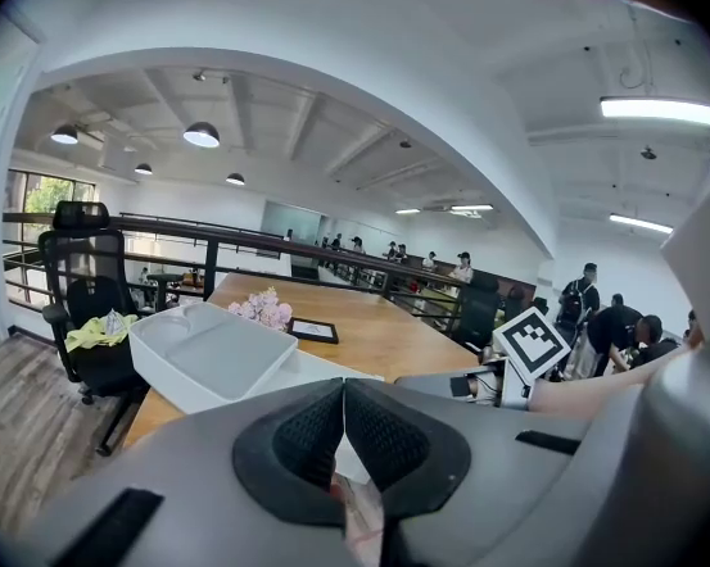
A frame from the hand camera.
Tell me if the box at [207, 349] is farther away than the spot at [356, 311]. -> no
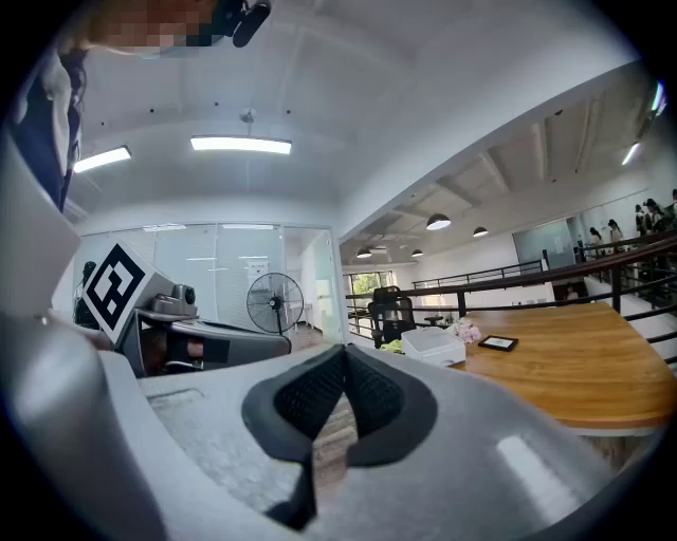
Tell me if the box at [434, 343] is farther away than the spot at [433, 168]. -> no
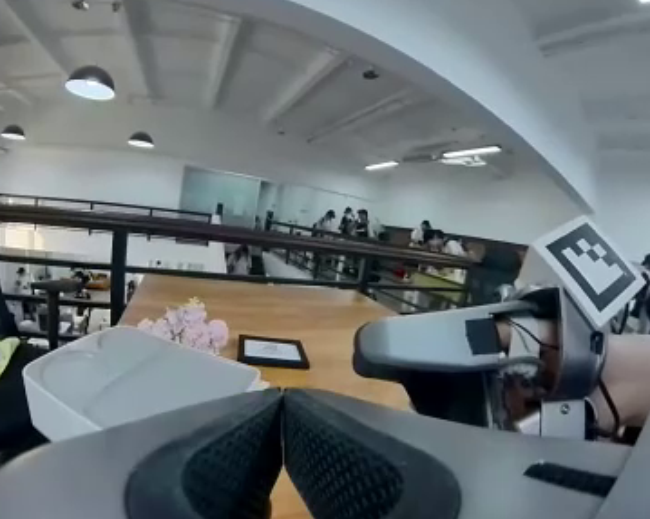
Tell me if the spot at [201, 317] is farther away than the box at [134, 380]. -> yes
